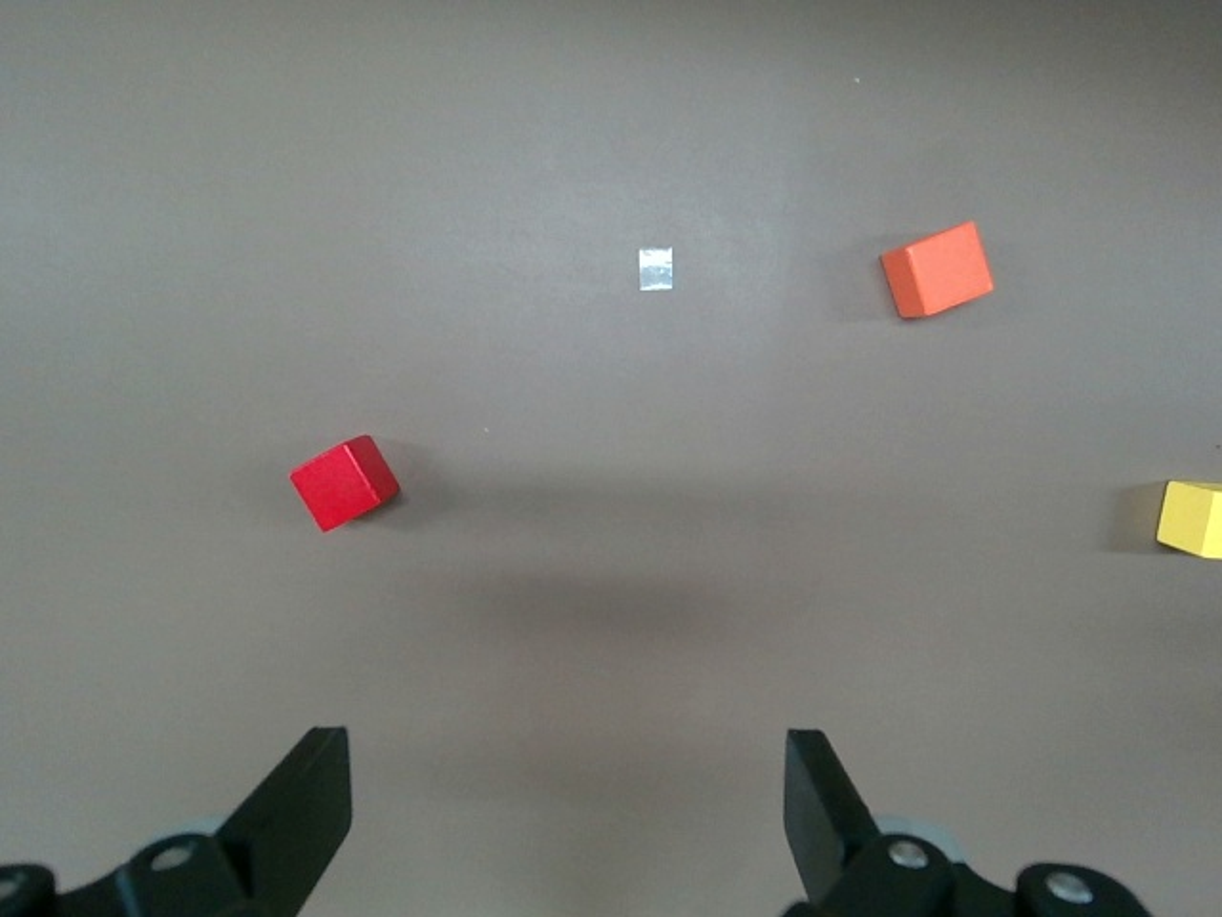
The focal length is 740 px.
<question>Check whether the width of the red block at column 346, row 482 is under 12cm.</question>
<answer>yep</answer>
